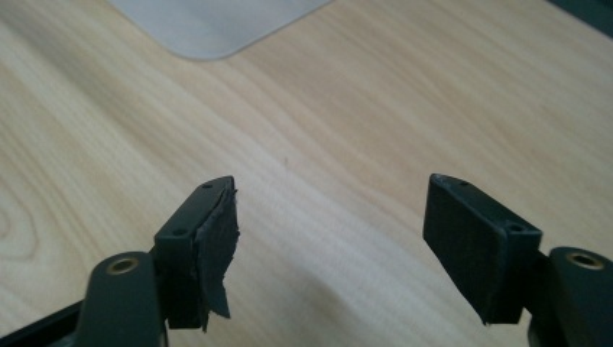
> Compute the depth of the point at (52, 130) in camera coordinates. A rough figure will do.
about 14 cm
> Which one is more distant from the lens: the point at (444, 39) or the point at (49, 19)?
the point at (444, 39)
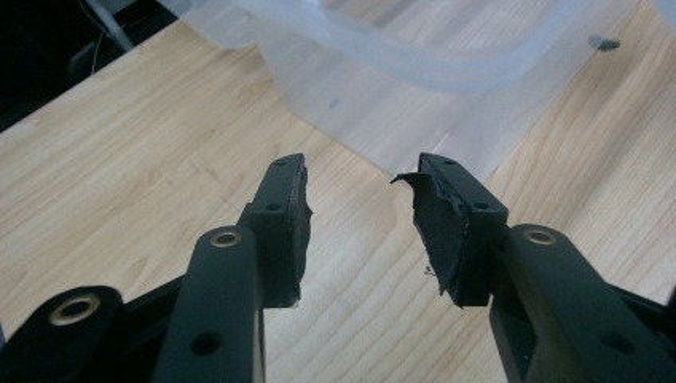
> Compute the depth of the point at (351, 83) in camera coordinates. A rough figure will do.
about 21 cm
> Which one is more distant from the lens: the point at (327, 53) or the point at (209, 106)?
the point at (209, 106)
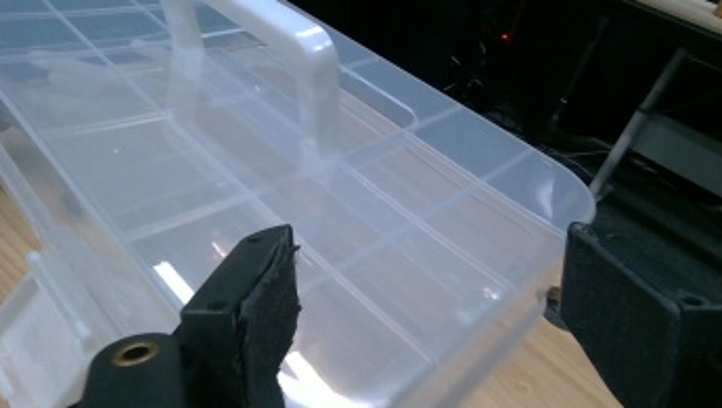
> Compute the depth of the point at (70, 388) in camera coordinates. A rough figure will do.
about 21 cm
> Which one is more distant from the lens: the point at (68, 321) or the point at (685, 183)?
the point at (685, 183)
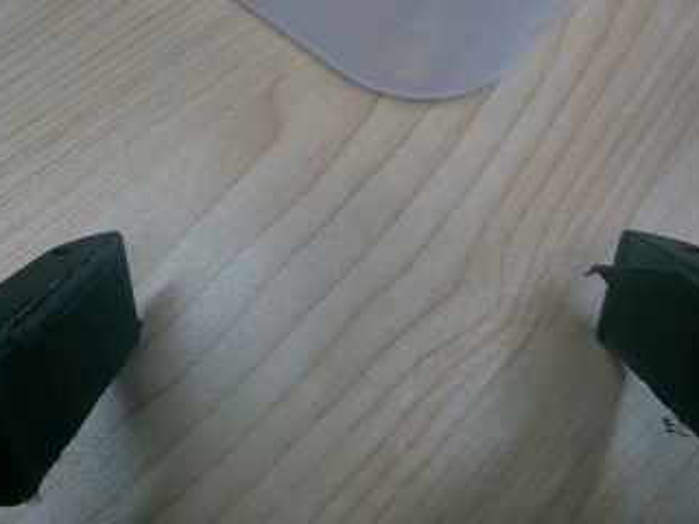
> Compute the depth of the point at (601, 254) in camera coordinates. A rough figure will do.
about 11 cm
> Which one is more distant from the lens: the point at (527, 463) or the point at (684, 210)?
the point at (684, 210)
